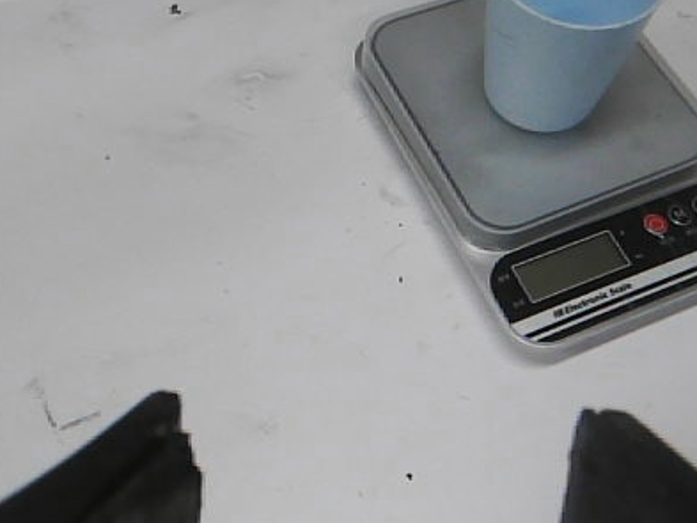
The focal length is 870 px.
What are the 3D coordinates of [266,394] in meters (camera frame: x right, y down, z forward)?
(-0.036, 0.059, 0.388)

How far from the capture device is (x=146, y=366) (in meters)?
0.395

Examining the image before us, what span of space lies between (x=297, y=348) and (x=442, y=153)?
0.115 meters

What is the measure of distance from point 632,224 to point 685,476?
0.337 m

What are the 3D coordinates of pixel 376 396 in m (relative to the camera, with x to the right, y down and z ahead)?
(0.013, 0.060, 0.388)

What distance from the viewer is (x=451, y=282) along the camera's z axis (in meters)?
0.418

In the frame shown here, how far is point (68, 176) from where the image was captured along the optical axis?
447 millimetres

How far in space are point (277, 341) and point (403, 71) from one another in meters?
0.150

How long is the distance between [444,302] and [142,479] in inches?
12.69

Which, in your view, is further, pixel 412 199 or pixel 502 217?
pixel 412 199

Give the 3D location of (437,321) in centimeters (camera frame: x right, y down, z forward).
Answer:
(4.2, 2.8, 40.8)

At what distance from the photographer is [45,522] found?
0.272 ft

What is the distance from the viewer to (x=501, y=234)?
0.393 metres

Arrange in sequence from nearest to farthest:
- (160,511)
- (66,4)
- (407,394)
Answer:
(160,511) → (407,394) → (66,4)

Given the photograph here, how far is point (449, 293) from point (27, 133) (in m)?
0.232

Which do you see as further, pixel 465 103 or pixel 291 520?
pixel 465 103

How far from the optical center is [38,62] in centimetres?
48.5

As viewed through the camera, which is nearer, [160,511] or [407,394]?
[160,511]

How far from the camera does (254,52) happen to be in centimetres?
49.3

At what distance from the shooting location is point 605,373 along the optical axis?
1.297 ft

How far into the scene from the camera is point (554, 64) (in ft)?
1.203

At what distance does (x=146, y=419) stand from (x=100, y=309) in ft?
1.036

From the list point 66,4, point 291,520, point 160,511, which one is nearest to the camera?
point 160,511
